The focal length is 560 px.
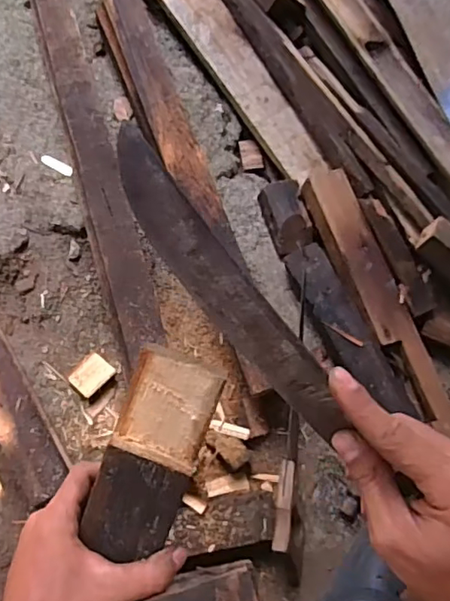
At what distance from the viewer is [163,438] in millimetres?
364

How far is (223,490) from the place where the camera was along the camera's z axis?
2.613ft

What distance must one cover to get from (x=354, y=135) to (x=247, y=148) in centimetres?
17.7

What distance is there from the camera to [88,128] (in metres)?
0.867

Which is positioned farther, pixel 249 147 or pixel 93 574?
pixel 249 147

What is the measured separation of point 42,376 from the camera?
2.720 feet

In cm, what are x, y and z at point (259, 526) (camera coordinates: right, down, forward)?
(4.4, 30.4, 74.1)

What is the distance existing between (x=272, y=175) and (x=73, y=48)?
1.280 ft

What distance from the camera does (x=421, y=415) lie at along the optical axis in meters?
0.831

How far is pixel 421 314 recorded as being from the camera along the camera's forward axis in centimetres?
87.4

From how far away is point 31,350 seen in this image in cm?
84.5

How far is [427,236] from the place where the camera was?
0.845 m

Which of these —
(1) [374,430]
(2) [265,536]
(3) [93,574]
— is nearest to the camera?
(1) [374,430]

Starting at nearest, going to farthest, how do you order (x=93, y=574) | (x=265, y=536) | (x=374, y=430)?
1. (x=374, y=430)
2. (x=93, y=574)
3. (x=265, y=536)

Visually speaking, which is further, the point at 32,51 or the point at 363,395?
the point at 32,51

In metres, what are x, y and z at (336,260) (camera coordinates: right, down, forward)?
(0.168, -0.060, 0.896)

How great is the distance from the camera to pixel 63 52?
2.973 ft

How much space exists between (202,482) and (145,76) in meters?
0.638

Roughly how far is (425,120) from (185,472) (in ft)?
2.650

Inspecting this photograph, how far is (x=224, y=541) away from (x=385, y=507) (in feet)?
1.591

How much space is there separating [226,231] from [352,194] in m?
0.220

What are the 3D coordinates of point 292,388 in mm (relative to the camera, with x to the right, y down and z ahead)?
(36, 50, 316)
